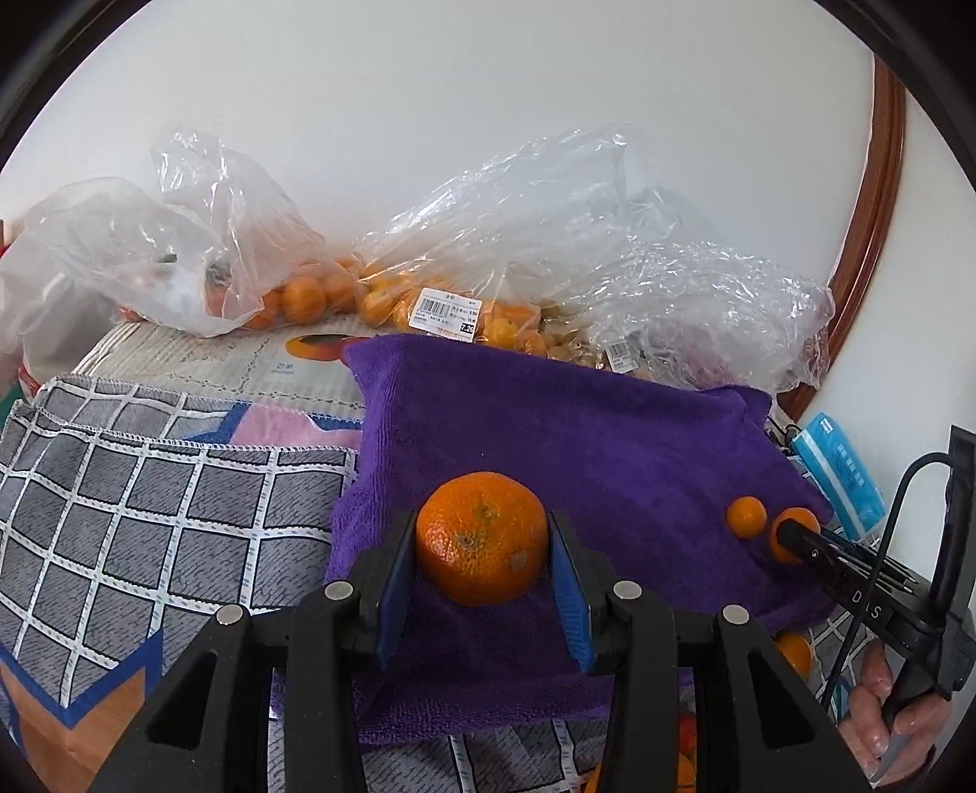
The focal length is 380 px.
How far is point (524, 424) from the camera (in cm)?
24.3
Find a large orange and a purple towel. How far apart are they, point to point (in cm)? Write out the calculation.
Large orange: at (482, 532), depth ≈ 9.6 cm
Purple towel: at (645, 466), depth ≈ 24.8 cm
Gap across the image ≈ 11.6 cm
Depth gap = 24.8 − 9.6 = 15.2 cm
Straight-line distance = √(gap across the image² + depth gap²) = √(11.6² + 15.2²) = 19.1 cm
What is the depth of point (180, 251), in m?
0.144
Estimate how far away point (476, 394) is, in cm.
23.5
